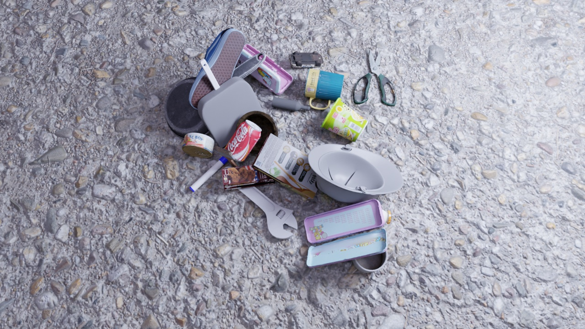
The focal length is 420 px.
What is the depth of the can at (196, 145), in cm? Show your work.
Edges: (182, 145), (214, 145)
True span ≈ 9.1 cm
Span in the image = 214 − 182 = 32 px
Depth = focal length × true span / span in the image = 420 × 9.1 / 32 = 119.4 cm
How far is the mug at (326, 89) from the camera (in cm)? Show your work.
Edges: (326, 71), (318, 109)
True span ≈ 11.6 cm
Span in the image = √((326 − 318)² + (109 − 71)²) = 39 px
Depth = focal length × true span / span in the image = 420 × 11.6 / 39 = 124.9 cm
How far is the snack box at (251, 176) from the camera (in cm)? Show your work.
Edges: (223, 188), (274, 180)
True span ≈ 14.2 cm
Span in the image = √((274 − 223)² + (188 − 180)²) = 52 px
Depth = focal length × true span / span in the image = 420 × 14.2 / 52 = 114.7 cm
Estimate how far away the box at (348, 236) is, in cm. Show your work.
Edges: (307, 238), (390, 220)
True span ≈ 21.6 cm
Span in the image = √((390 − 307)² + (238 − 220)²) = 85 px
Depth = focal length × true span / span in the image = 420 × 21.6 / 85 = 106.7 cm
